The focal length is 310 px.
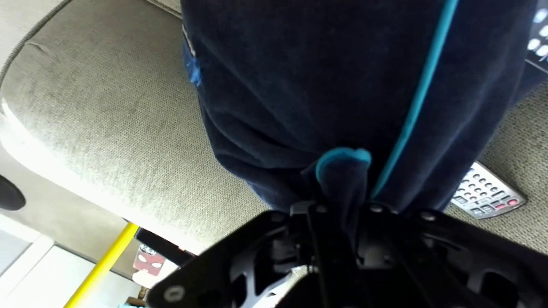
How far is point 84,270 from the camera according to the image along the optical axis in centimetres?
213.3

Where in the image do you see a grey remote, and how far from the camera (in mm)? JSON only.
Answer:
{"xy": [488, 193], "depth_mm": 293}

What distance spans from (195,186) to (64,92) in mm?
233

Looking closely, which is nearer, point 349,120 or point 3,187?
point 349,120

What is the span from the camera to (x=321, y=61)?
151mm

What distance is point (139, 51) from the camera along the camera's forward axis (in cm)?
49.3

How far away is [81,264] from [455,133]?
2.558 metres

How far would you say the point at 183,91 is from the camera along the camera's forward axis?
0.492 m

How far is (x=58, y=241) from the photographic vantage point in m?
2.170

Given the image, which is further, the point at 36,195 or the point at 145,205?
the point at 36,195

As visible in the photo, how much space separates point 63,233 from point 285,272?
245.5 centimetres

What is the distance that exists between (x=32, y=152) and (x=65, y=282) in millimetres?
2043

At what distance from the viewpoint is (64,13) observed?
499mm

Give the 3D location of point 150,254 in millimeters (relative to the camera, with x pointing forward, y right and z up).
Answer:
(875, -348, -275)

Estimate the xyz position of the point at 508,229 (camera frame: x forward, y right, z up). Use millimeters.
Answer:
(300, 222, -70)

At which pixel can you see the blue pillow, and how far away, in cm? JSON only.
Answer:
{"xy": [325, 86], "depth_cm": 15.3}

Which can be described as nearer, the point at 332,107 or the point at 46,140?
the point at 332,107

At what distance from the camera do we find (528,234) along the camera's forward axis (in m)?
0.290

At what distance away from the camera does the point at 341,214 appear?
13.5 centimetres
